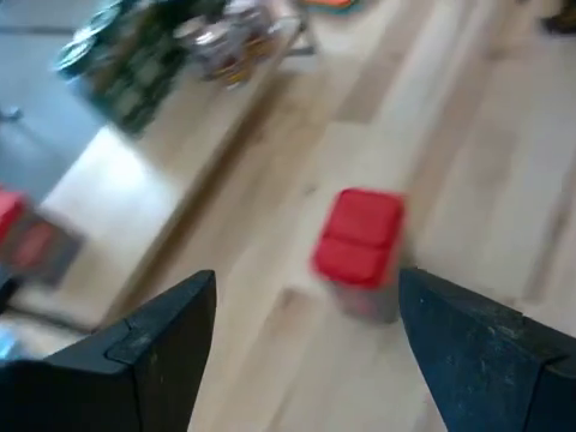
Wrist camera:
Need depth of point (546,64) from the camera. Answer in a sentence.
It's 362 millimeters away.
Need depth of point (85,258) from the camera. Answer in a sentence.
It's 372 millimeters away.
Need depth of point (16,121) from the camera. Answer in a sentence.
It's 2586 millimeters away.
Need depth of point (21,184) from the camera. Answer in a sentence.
It's 2141 millimeters away.
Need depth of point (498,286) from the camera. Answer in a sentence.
It's 281 millimeters away.
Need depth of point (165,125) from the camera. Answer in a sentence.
It's 438 millimeters away.
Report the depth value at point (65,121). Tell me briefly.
About 2324 millimeters.
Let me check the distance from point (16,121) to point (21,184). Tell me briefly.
About 740 millimeters apart.
